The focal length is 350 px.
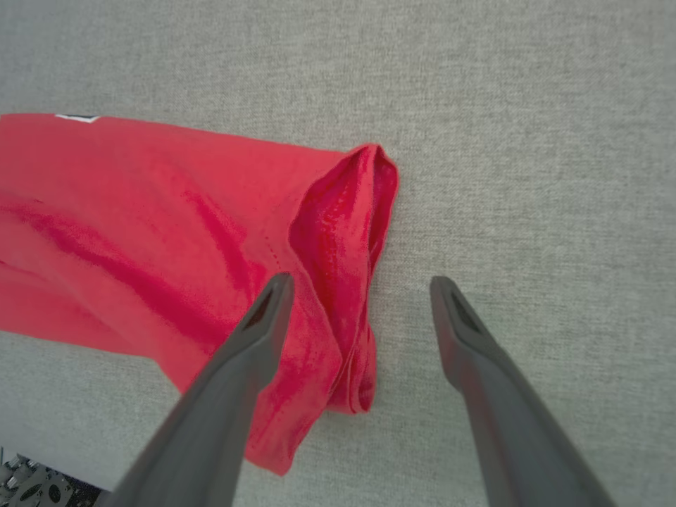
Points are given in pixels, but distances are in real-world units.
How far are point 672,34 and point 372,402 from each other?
0.583 ft

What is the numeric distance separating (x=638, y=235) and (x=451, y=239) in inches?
2.49

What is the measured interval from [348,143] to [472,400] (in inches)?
4.20

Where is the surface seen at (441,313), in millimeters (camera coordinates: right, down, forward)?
(29, 17, 95)

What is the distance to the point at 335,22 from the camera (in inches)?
5.81

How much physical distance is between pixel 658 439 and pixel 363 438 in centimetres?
10.7

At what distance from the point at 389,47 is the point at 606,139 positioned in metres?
0.09

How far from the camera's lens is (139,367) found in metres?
0.18

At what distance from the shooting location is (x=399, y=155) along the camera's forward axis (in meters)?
0.14

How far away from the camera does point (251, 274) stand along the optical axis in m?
0.15

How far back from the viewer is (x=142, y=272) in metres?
0.16

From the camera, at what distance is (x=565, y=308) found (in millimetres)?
121

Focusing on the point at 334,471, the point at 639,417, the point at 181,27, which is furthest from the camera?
the point at 181,27

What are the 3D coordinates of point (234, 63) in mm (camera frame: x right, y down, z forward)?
(-48, -89, 161)

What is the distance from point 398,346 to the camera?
0.14m

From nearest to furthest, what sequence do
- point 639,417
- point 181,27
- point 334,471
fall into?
point 639,417 → point 334,471 → point 181,27

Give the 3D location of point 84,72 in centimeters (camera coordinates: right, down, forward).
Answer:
(-14.1, -10.0, 18.9)

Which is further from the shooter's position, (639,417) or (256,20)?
(256,20)

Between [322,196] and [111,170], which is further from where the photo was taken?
[111,170]

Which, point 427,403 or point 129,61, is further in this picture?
point 129,61

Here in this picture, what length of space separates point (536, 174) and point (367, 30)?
0.09 m

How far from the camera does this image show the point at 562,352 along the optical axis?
0.398 feet

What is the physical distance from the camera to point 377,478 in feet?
0.47
